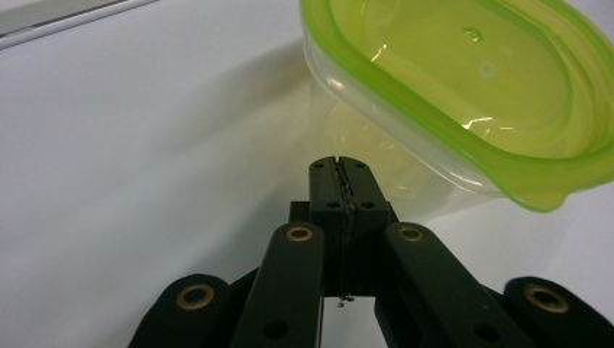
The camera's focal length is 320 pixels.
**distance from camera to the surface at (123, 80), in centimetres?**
I'd estimate 13.5 centimetres.

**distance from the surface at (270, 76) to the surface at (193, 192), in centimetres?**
Roughly 6.9 centimetres.

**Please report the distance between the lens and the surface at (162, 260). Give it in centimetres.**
Roughly 10.5 centimetres from the viewpoint.

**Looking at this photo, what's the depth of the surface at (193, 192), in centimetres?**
The surface at (193, 192) sits about 11.8 centimetres away.

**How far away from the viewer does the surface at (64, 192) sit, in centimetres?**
It's 10.9 centimetres away.

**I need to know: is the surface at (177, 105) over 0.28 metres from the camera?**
Nope.

